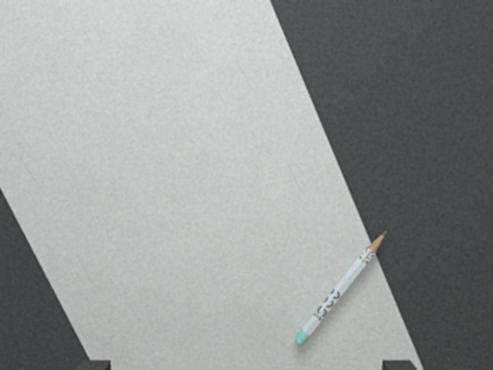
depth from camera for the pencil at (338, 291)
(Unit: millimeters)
256 millimeters
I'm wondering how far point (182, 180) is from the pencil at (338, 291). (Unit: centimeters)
12.4 centimeters
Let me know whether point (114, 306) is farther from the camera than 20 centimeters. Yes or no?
Yes
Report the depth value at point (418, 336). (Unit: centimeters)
26.8 centimeters
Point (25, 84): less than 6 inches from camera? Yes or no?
No
